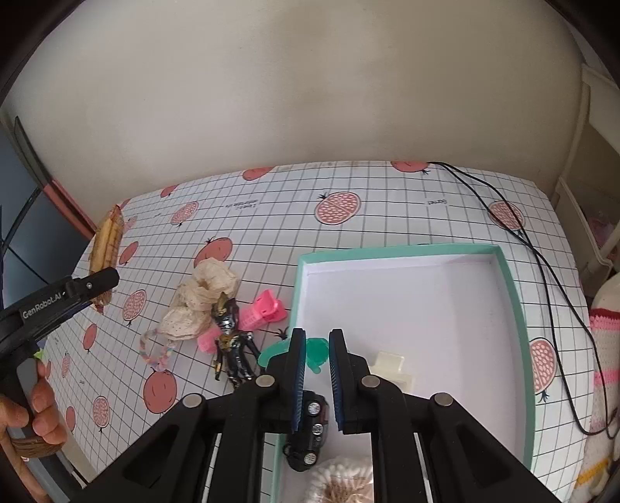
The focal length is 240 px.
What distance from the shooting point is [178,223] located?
429 mm

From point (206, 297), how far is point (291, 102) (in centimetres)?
38.1

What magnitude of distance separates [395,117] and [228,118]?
1.137ft

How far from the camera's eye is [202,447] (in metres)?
0.050

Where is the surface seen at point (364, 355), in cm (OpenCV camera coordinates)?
(4.8, 7.9, 21.7)

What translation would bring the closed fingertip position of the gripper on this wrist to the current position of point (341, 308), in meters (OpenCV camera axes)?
(0.028, 0.001, 0.119)

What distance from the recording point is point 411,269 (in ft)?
0.829

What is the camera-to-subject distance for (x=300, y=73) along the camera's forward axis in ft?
1.025

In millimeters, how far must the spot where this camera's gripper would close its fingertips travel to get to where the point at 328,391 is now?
108

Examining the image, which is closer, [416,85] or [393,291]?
[393,291]

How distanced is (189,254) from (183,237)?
0.057 m

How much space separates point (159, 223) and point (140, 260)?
0.102 m

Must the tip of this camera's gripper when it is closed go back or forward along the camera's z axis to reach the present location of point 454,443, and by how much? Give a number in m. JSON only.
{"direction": "back", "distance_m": 0.087}

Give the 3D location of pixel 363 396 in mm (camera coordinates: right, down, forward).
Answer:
(16, 41, 71)

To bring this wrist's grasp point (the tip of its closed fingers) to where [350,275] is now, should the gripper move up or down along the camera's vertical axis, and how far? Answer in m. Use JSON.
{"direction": "up", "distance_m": 0.034}

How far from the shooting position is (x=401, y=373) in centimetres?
17.9

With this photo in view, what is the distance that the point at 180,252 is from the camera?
0.373 meters

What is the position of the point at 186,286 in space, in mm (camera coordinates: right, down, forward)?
(-157, 16, 263)

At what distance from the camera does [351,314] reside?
242 mm

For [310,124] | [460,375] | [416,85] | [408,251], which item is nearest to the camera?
[460,375]

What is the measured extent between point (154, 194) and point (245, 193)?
38.5 cm

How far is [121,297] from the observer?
358 mm

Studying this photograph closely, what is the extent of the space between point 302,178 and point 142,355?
1.256 ft

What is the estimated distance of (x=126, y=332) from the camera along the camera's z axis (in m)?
0.308

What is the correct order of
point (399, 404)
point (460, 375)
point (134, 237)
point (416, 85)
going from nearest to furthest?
point (399, 404) → point (460, 375) → point (416, 85) → point (134, 237)

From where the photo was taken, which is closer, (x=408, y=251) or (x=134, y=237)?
(x=408, y=251)
